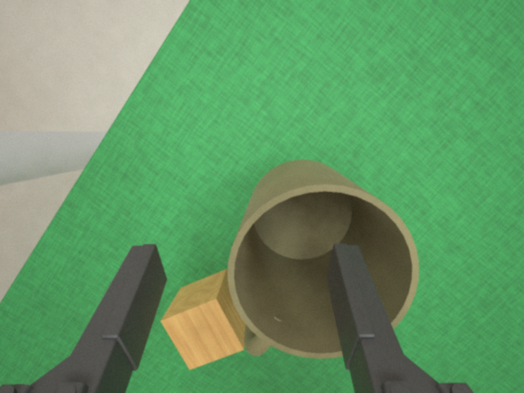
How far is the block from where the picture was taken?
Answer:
8.3 inches
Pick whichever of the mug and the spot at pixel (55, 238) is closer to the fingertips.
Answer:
the mug
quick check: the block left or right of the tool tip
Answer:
left
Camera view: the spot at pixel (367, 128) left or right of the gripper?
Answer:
right
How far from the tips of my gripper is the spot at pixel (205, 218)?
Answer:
5.2 inches
